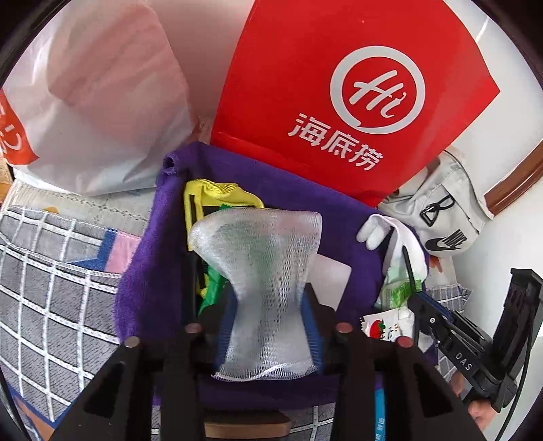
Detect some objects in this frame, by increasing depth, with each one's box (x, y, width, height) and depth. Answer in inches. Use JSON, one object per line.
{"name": "purple towel", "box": [115, 142, 273, 267], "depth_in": 4.4}
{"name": "white glove", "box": [356, 214, 72, 67], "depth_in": 9.7}

